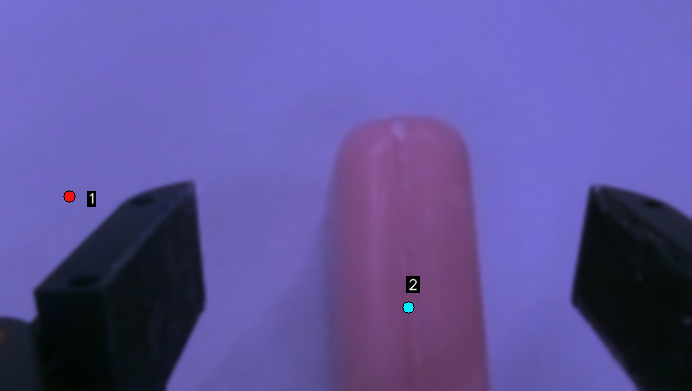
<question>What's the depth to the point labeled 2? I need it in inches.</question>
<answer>about 4 inches</answer>
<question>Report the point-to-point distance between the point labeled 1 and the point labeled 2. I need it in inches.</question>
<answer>about 4 inches</answer>
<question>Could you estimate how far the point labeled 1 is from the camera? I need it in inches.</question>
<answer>about 7 inches</answer>
